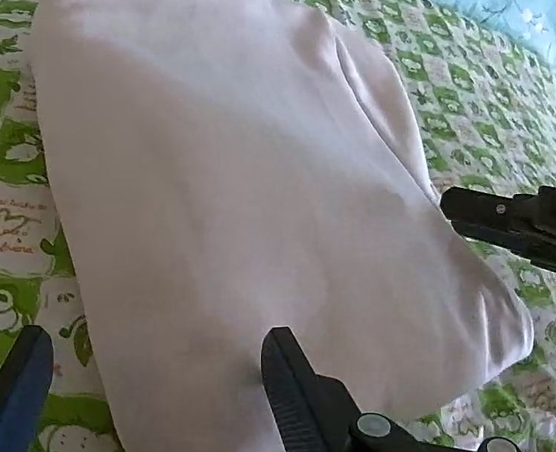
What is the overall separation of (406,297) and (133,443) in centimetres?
14.0

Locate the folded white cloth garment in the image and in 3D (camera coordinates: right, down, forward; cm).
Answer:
(240, 193), at (-1.5, -1.3, 17.9)

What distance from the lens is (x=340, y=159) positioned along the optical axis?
243 millimetres

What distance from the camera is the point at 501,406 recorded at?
0.251m

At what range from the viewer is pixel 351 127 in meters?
0.275

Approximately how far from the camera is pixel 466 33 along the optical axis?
615 mm

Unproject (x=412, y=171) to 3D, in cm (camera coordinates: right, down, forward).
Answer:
(8.9, -3.4, 29.0)

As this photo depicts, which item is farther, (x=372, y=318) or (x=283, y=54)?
(x=283, y=54)

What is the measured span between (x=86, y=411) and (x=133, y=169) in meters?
0.092

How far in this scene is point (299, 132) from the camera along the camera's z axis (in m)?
0.236

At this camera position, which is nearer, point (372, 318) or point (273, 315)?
point (273, 315)

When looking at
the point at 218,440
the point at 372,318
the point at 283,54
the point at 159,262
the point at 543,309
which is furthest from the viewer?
the point at 543,309

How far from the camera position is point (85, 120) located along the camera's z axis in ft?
0.554

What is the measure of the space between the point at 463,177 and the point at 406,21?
0.266m

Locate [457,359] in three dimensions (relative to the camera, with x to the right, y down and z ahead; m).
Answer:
(0.095, 0.066, 0.216)

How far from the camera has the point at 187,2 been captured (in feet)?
0.812

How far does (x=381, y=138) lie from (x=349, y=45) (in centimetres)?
8.5

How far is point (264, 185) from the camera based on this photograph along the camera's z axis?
0.631ft
